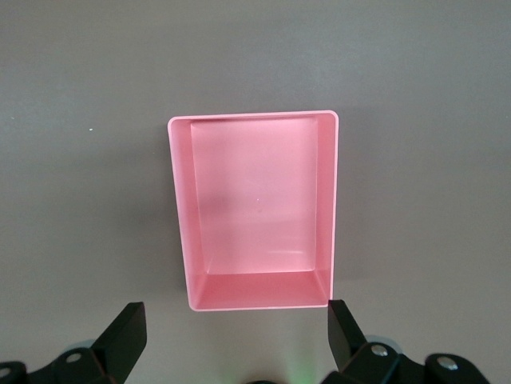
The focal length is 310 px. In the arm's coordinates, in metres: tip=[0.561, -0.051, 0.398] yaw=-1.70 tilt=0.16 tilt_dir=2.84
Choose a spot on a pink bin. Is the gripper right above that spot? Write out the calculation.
Pink bin: pixel (256, 174)
Spot straight below the gripper: (255, 165)
Offset right in the image: about 0.002 m
Offset up in the image: about -0.015 m
Image right, in the arm's axes = (cos(yaw), sin(yaw)) = (cos(-1.70), sin(-1.70)) = (-0.129, -0.992)
Image up, in the arm's axes = (-sin(yaw), cos(yaw)) = (0.992, -0.129)
Move = offset right * image right + offset up * image up = 0.002 * (-0.129, -0.992) + (-0.015) * (0.992, -0.129) = (-0.015, 0.000) m
New position = tip + move = (0.561, -0.051) + (-0.015, 0.000) = (0.546, -0.051) m
Length of the move = sqrt((-0.015)^2 + 0.000^2) = 0.015 m
Lined up (within 0.02 m)? 0.015 < 0.02, so yes
